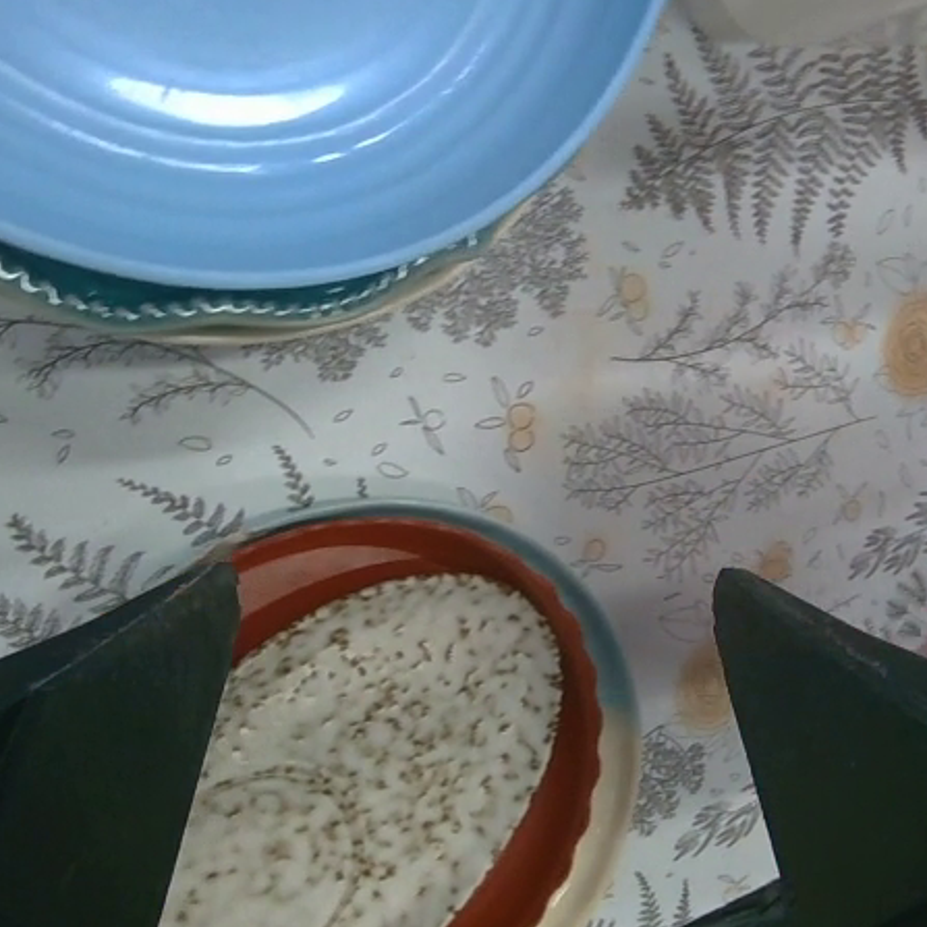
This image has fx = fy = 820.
Compared with the fingertips, the red-brown speckled dish at x=297, y=571 sits off to the side by 0.05 m to the left.
To bring the tool in line with the blue plate at x=214, y=135, nudge it left.
The approach depth from the fingertips to the blue plate at x=214, y=135 is about 0.08 m.
The gripper's remaining advance to be level with the red-brown speckled dish at x=297, y=571 is 0.04 m.
